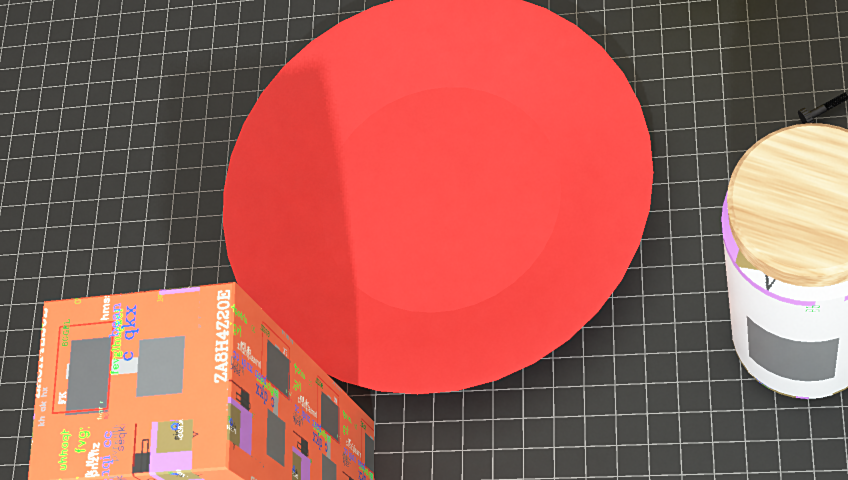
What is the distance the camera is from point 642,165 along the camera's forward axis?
653 millimetres

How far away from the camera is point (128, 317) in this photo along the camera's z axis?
0.493 metres

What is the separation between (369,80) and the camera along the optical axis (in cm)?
71.7

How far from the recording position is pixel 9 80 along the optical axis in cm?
78.0

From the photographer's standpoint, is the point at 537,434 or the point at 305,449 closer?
the point at 305,449

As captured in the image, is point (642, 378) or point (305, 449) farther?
point (642, 378)

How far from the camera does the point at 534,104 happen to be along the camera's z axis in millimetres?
695

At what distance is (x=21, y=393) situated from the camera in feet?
2.315

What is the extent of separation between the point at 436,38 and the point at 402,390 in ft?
0.607

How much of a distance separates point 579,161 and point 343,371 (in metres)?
0.150

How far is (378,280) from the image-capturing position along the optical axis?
68.0 centimetres

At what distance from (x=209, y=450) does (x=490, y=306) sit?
22.1 cm

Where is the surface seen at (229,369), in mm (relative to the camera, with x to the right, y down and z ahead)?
(-65, 43, 477)

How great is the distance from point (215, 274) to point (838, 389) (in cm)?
30.1

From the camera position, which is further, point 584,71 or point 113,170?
point 113,170

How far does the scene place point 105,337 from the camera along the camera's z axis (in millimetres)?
492

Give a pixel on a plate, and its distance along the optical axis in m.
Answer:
(438, 192), 0.691 m

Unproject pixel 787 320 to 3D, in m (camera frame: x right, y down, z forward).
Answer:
(0.134, 0.030, 0.523)
